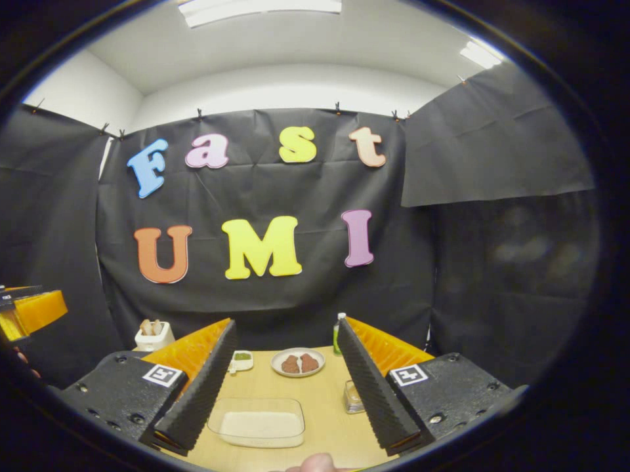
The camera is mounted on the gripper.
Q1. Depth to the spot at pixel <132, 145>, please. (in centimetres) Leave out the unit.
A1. 68

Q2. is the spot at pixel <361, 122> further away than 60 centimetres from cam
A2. yes

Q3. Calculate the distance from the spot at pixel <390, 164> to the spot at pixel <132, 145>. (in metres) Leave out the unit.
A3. 1.47

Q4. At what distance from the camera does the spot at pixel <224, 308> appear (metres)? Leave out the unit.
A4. 0.84

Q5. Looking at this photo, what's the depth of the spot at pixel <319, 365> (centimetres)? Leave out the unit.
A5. 64

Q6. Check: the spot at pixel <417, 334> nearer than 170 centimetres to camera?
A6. yes

